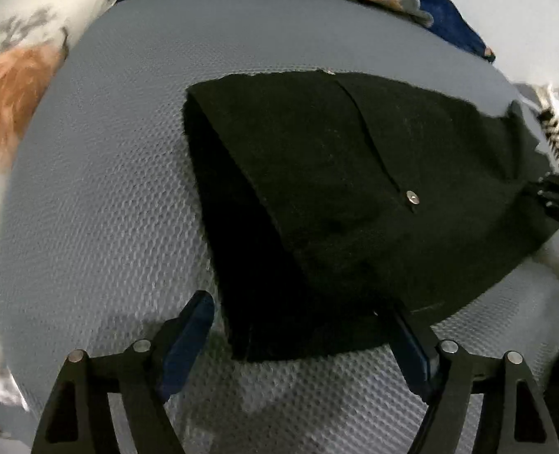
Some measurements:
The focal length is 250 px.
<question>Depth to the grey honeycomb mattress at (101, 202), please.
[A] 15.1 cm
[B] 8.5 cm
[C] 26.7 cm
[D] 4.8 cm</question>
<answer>A</answer>
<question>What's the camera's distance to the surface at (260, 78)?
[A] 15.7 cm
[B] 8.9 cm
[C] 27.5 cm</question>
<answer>A</answer>
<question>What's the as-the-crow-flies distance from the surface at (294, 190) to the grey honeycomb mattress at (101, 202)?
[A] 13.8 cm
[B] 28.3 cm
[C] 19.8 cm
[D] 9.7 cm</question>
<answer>A</answer>
